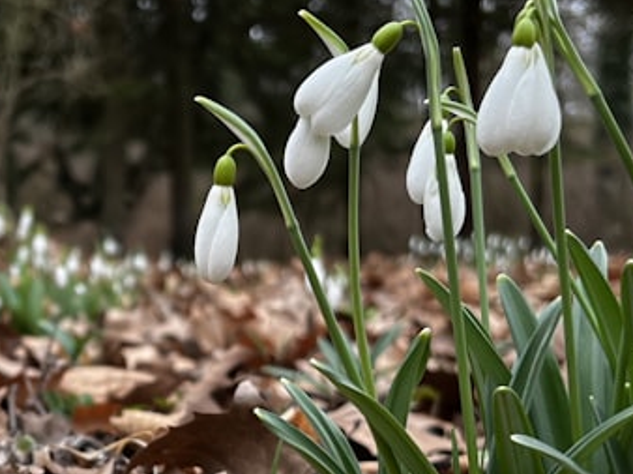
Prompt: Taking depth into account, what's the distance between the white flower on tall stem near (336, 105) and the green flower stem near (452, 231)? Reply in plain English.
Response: 3 centimetres

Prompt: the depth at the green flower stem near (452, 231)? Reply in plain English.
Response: About 34 centimetres from the camera.

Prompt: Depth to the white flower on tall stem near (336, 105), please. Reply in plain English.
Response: The white flower on tall stem near (336, 105) sits about 34 centimetres away.

